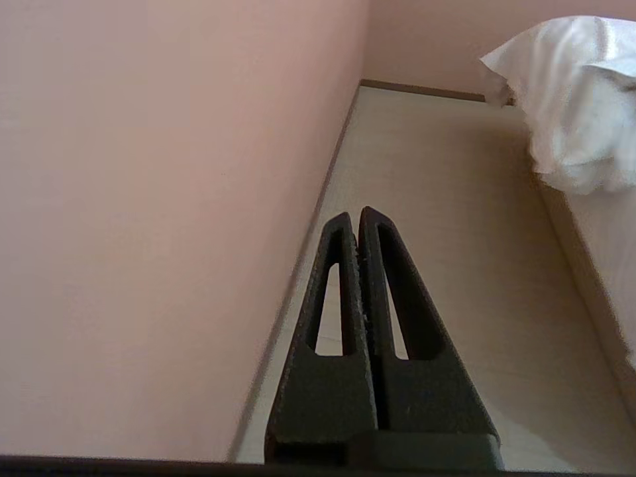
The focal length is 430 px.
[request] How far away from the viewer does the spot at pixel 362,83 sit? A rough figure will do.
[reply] approx. 103 in
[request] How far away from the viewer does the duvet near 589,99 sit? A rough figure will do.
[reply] approx. 33 in
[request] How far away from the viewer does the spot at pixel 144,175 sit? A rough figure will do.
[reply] approx. 15 in
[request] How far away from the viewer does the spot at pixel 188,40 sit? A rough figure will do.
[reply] approx. 16 in
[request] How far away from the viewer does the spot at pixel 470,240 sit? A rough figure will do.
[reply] approx. 59 in
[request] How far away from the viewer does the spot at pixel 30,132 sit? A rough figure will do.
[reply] approx. 10 in
